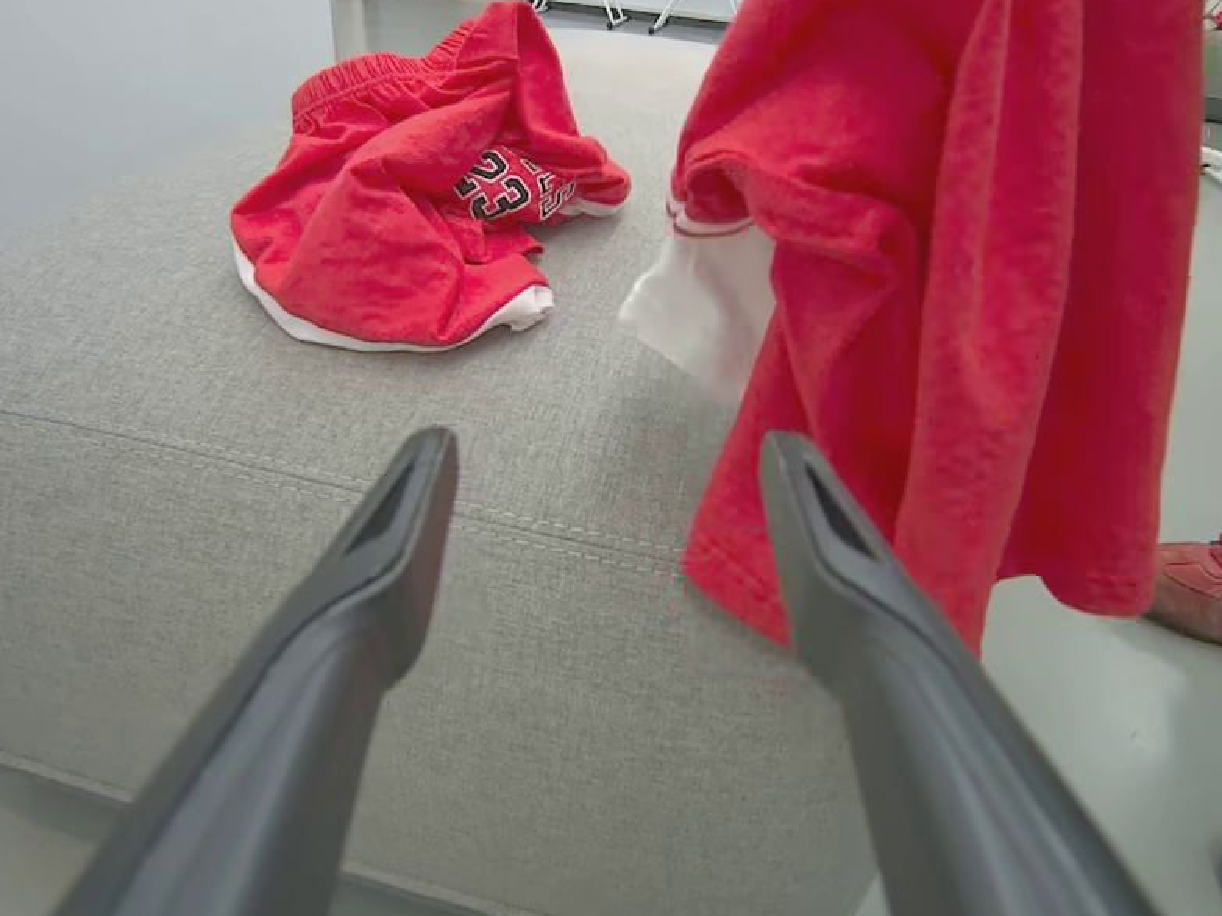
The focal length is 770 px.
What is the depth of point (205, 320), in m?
0.33
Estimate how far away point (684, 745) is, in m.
0.27
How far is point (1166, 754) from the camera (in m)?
0.59
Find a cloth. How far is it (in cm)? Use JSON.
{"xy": [437, 159], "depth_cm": 32.9}
